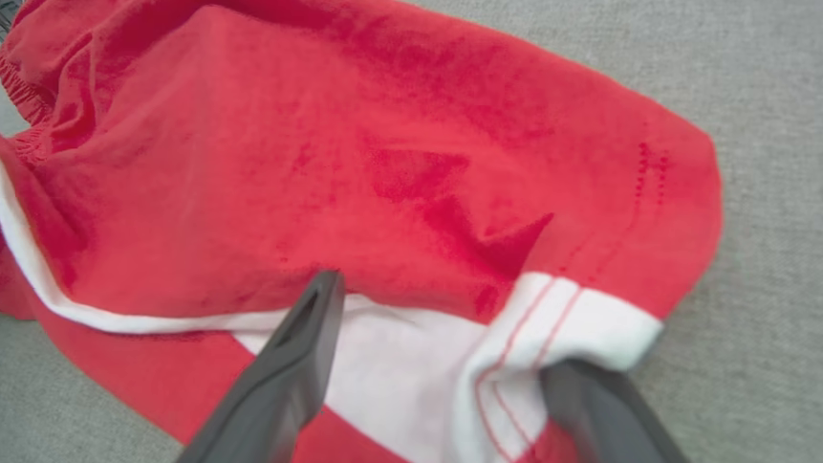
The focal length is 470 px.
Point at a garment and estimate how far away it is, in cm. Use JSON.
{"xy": [310, 132], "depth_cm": 13.9}
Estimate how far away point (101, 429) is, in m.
0.142
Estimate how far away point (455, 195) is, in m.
0.121
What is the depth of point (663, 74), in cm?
16.0
